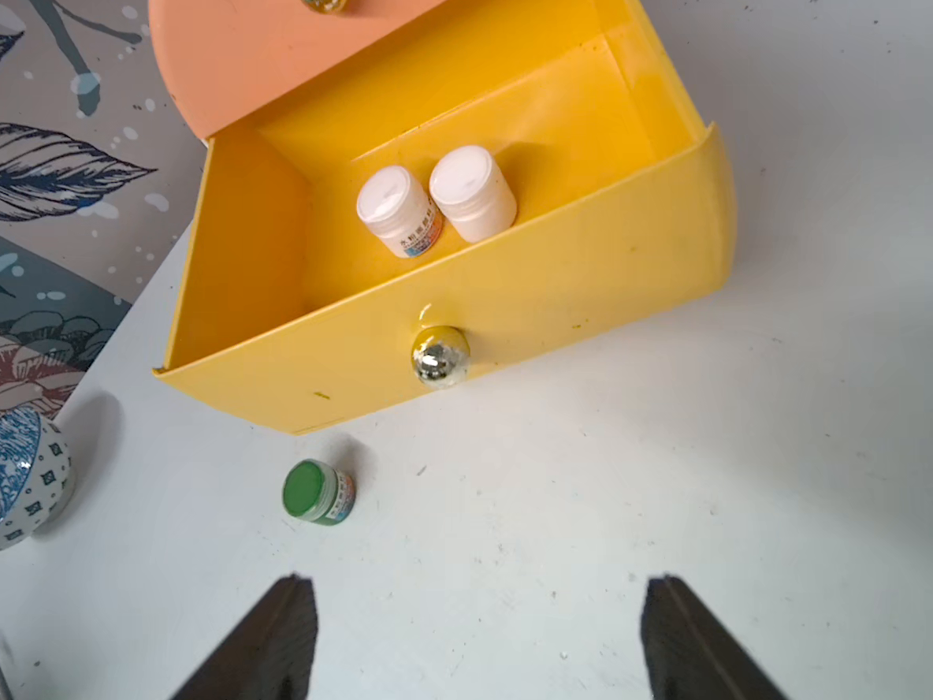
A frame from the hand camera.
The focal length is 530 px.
(1) How far away from the fingertips is the small shiny brass knob at (441, 352)? Round it.
Solution: 4 in
